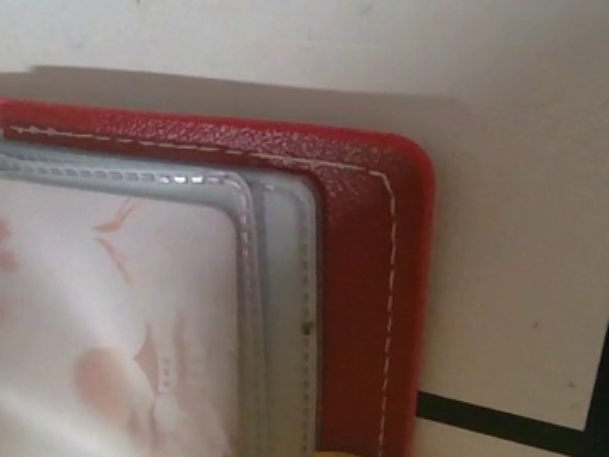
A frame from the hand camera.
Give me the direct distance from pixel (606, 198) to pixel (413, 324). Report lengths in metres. roughly 0.025 m
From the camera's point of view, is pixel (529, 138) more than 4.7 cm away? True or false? true
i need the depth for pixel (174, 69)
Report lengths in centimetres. roughly 8.4 cm
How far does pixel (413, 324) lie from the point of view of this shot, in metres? roughly 0.080 m
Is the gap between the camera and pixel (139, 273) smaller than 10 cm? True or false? true
